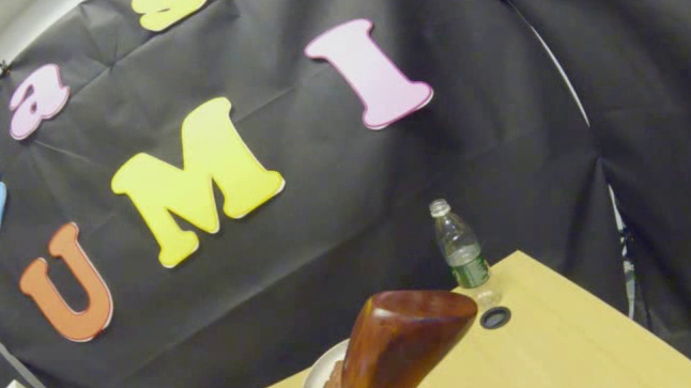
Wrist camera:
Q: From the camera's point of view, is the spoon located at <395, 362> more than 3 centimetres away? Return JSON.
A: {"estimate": true}
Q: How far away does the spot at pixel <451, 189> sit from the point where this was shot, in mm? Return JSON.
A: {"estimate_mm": 743}
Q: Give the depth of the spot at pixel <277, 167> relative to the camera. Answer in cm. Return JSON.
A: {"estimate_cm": 74.1}
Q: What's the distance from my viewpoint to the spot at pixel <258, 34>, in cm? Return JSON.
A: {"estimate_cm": 74.9}
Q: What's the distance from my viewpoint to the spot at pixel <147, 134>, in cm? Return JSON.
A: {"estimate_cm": 72.9}
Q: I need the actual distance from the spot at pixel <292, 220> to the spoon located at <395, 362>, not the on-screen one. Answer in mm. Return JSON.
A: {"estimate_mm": 666}
